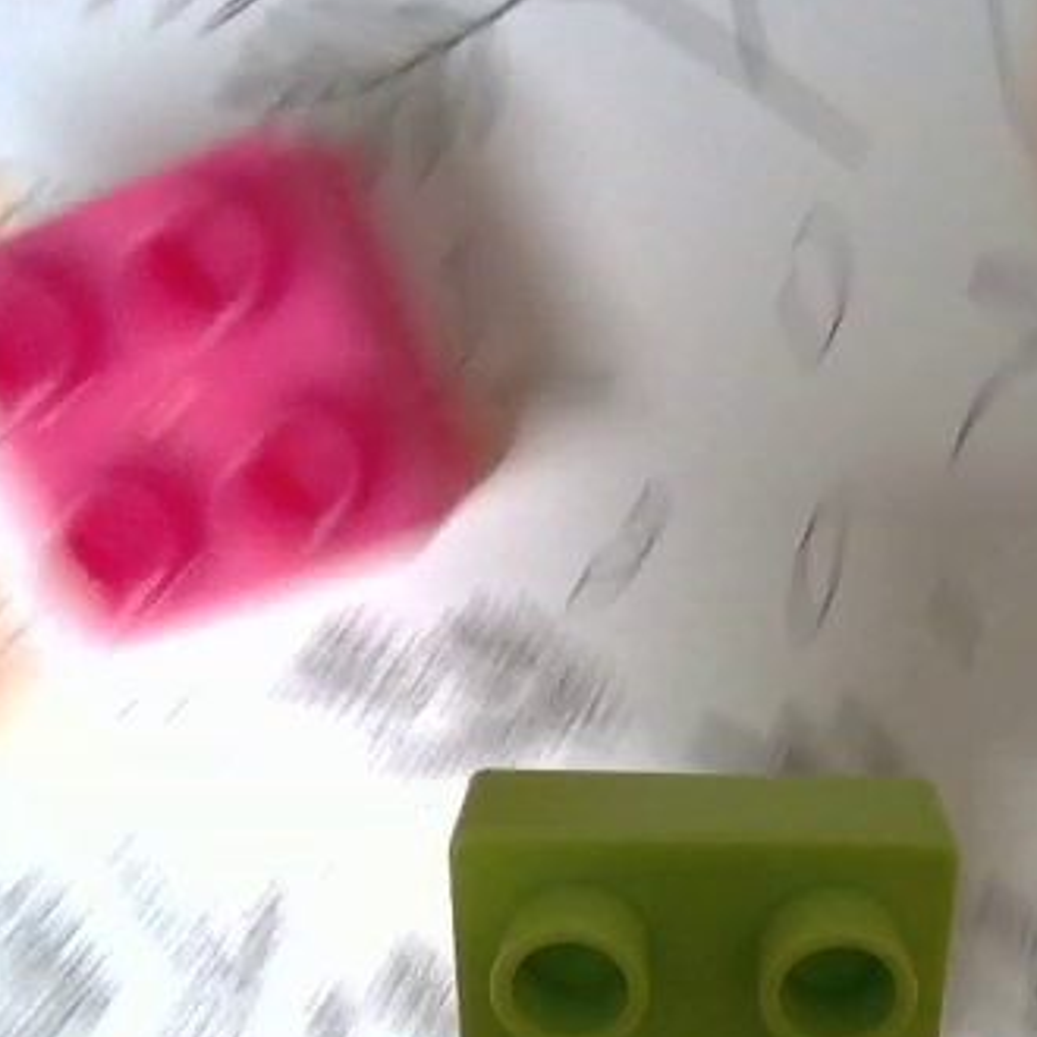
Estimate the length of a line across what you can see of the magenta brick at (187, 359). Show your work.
Actual size ≈ 3.1 cm
Edges: (113, 191), (288, 585)
Size in the image = √((288 - 113)² + (585 - 191)²) = 431 px
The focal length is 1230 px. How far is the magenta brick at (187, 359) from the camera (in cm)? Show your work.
Distance = focal length × actual size / size in the image = 1230 × 3.1 / 431 = 8.8 cm
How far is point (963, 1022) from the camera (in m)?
0.130
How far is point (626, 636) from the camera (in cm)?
11.7
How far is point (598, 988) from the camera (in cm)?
7.9
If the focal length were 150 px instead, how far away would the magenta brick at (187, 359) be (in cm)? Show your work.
Distance = focal length × actual size / size in the image = 150 × 3.1 / 431 = 1.1 cm
